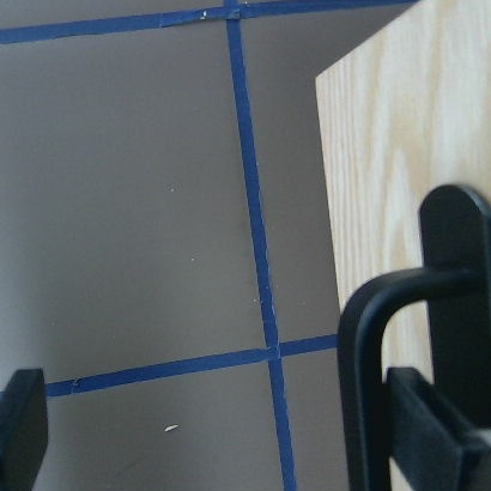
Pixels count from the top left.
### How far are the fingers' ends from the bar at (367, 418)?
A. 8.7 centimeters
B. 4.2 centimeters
B

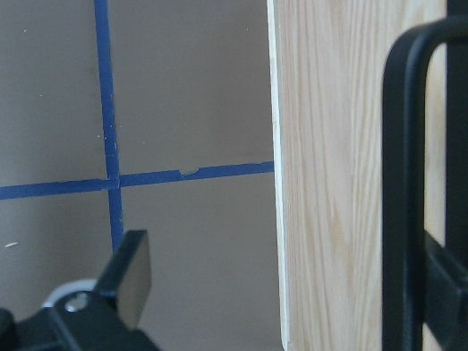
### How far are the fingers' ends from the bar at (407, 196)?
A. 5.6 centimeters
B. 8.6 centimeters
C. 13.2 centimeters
A

